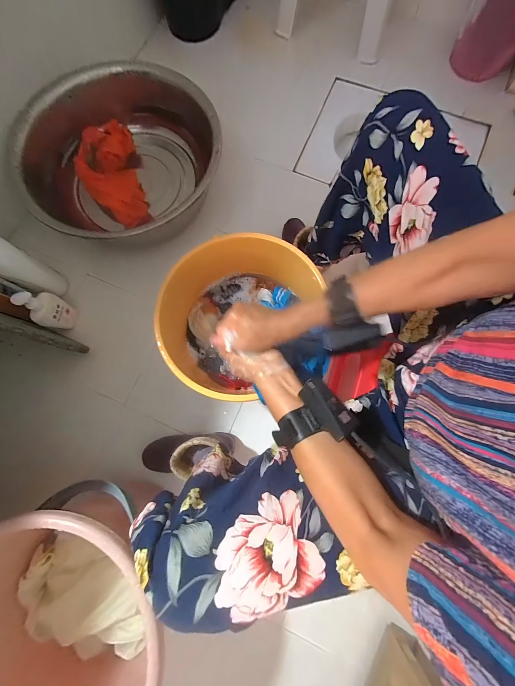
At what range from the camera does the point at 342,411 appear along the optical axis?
0.292 m

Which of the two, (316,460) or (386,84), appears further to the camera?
(386,84)

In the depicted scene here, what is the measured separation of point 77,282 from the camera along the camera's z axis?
0.815 m

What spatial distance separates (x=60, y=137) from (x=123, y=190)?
382 millimetres

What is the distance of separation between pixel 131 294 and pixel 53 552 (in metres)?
0.636

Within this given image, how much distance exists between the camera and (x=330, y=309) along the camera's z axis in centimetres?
34.3

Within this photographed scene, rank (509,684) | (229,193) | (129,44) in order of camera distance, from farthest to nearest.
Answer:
(129,44)
(229,193)
(509,684)

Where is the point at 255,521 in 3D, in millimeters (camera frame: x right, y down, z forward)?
(-2, 193, 287)

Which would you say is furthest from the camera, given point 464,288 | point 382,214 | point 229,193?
point 229,193

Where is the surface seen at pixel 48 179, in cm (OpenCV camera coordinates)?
(-54.8, -42.8, 69.4)

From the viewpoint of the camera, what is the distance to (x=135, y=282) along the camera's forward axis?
0.818 meters

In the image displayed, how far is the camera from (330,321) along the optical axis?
0.341m

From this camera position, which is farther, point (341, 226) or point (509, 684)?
point (341, 226)

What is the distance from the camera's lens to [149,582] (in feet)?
0.878

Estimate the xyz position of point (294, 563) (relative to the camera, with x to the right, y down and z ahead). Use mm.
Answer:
(37, 220, 264)

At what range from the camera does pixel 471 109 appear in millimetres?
937

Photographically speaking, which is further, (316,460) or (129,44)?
(129,44)

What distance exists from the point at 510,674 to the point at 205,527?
24.2 cm

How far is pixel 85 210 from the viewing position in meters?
0.851

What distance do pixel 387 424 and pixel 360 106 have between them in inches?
46.16

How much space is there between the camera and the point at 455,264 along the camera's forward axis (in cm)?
27.3

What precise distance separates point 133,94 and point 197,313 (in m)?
0.791

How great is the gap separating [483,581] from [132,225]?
37.63 inches
